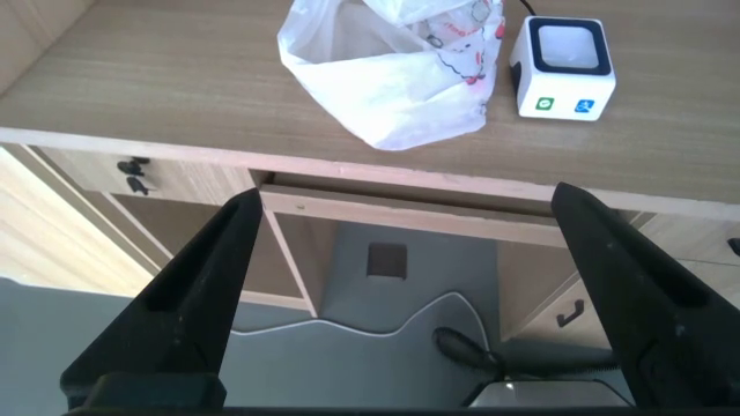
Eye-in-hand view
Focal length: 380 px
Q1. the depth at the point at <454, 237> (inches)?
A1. 46.5

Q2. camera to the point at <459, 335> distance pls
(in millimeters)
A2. 1011

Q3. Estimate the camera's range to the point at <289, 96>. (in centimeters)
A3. 47.8

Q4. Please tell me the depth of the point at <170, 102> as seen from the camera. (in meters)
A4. 0.471

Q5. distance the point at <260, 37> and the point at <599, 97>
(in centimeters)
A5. 45.1

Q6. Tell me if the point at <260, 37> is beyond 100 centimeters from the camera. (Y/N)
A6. N

